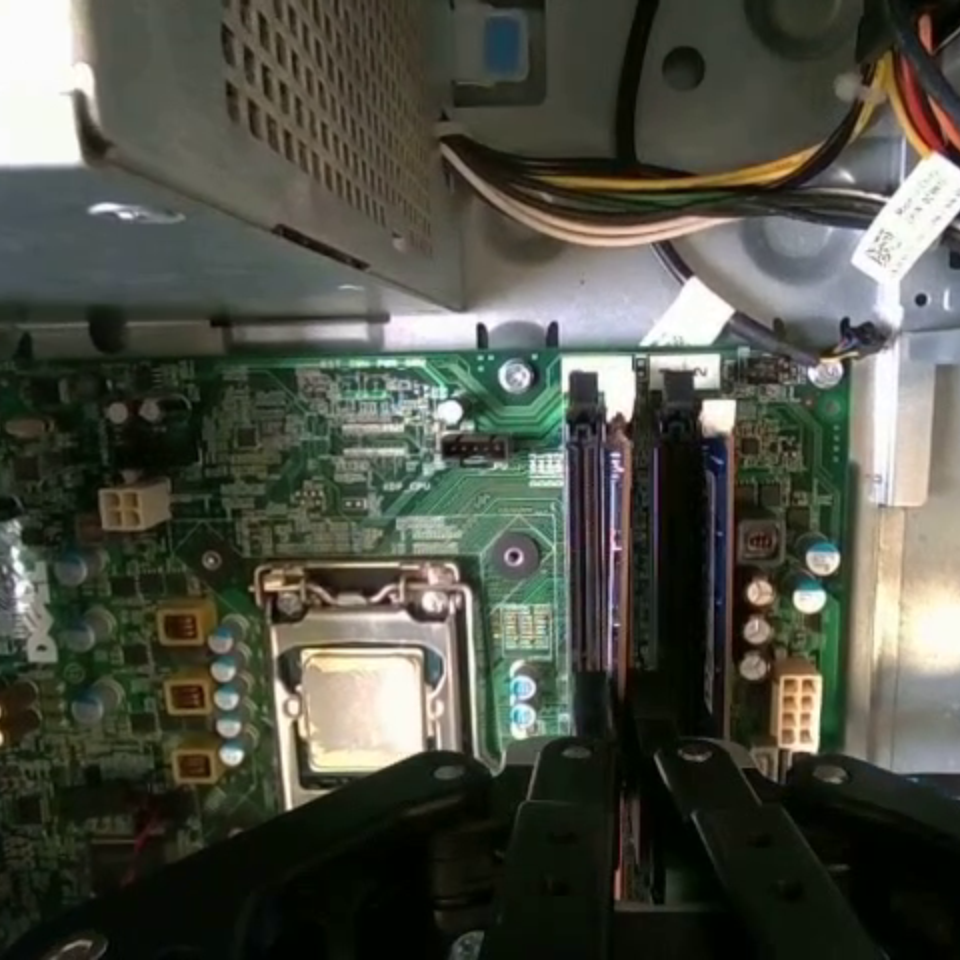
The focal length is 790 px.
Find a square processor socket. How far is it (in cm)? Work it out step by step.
Pixel: (365, 719)
Edge pixels: (303, 712), (425, 712)
Size in the image = 425 - 303 = 122 px
True size ≈ 3.0 cm
Depth = focal length * true size / size in the image = 790 * 3.0 / 122 = 19.4 cm
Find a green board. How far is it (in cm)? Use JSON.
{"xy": [295, 459], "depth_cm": 19.0}
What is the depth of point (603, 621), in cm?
16.7
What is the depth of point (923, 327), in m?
0.19
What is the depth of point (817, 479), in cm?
18.9
